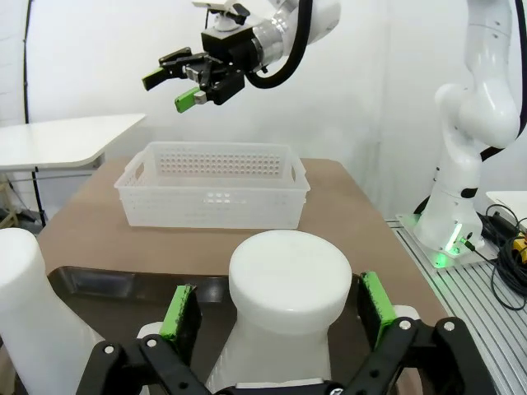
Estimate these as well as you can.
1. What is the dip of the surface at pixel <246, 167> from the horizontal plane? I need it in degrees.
86
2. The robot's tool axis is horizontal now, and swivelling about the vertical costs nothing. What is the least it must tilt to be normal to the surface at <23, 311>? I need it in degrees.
4
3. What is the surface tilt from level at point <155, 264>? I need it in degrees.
0
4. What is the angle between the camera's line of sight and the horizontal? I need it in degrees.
28
